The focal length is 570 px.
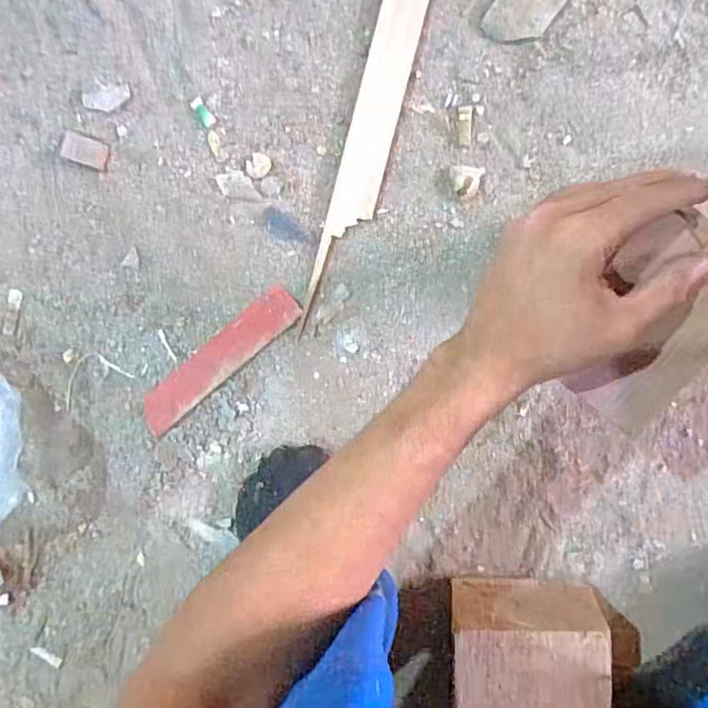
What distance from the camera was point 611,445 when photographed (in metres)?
0.47

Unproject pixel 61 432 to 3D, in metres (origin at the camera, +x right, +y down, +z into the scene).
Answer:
(-0.273, 0.073, 0.541)

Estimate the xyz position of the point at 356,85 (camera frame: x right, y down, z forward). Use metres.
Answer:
(0.003, -0.229, 0.478)

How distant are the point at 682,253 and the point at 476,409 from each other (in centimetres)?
14.4

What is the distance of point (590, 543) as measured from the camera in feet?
1.57

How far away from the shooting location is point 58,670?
562 millimetres

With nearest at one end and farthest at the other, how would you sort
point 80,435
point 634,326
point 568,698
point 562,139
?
point 634,326, point 568,698, point 562,139, point 80,435

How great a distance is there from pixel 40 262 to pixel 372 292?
12.25 inches

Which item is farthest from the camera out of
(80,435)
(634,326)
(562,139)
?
(80,435)

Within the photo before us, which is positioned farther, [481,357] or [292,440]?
[292,440]

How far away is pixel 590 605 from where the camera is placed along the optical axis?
43.1cm

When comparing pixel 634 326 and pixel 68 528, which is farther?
pixel 68 528

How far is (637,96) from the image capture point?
45.5cm

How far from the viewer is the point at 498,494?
19.24 inches

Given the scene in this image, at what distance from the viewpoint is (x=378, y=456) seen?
29.7 centimetres

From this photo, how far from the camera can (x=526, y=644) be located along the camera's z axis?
1.356ft

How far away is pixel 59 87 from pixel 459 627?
56.7 cm

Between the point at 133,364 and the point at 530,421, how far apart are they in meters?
0.36

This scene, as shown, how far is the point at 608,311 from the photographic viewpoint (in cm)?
29.0

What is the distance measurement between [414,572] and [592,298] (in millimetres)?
313

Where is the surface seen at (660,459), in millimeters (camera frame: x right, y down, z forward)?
(252, 86, 464)

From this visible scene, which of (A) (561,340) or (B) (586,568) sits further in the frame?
(B) (586,568)

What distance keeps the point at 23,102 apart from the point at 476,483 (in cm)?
53.2
